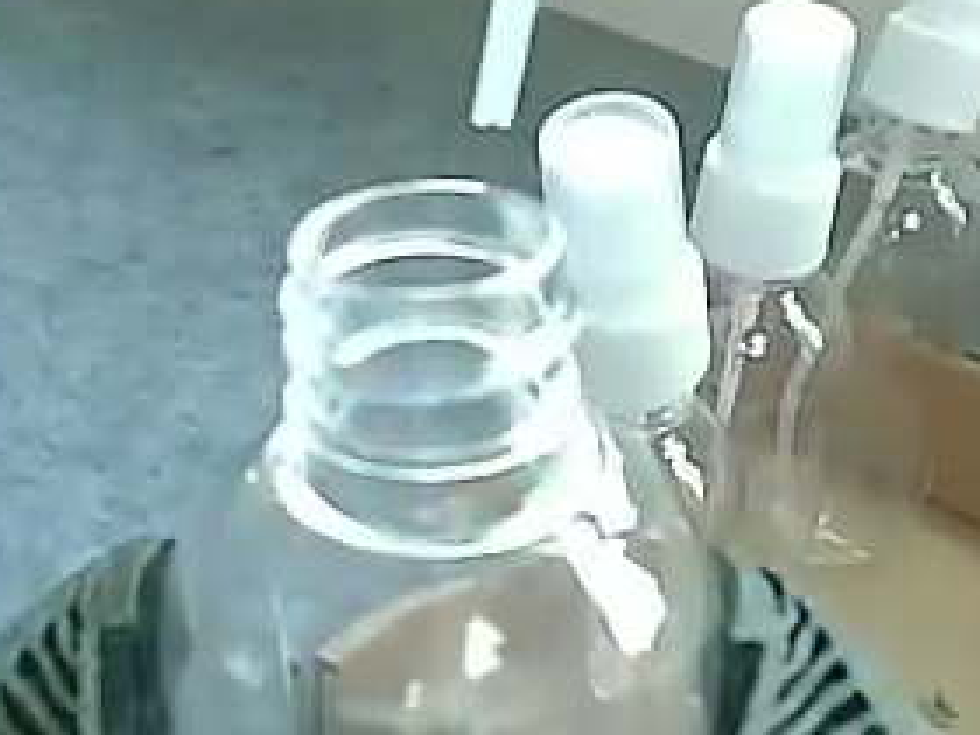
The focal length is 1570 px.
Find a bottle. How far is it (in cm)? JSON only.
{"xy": [442, 610], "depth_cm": 10.4}
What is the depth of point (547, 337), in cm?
9.9
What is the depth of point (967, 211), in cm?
30.4
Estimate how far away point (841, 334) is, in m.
0.29
